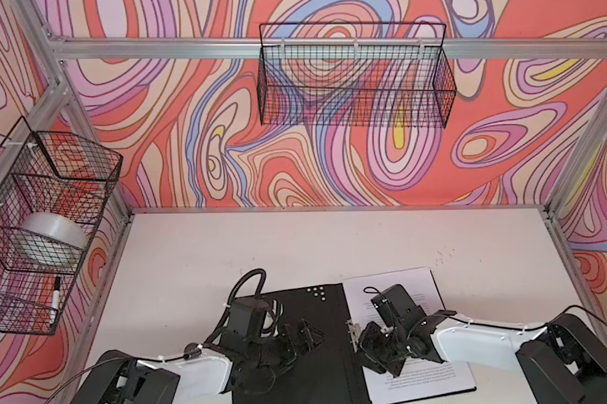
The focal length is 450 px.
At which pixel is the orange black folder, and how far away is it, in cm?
(331, 379), 91.6 cm
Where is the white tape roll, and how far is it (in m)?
(50, 240), 0.709 m
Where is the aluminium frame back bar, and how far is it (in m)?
(418, 49), 0.904 m
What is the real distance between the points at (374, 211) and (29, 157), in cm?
82.0
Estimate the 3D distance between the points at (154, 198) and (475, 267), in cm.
87.0
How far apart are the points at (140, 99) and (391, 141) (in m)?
0.600
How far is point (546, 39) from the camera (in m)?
0.938
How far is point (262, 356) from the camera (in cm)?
79.6
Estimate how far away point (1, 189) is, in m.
0.736
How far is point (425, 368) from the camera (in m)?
0.938
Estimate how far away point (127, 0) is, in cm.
86.7
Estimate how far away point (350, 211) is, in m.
1.267
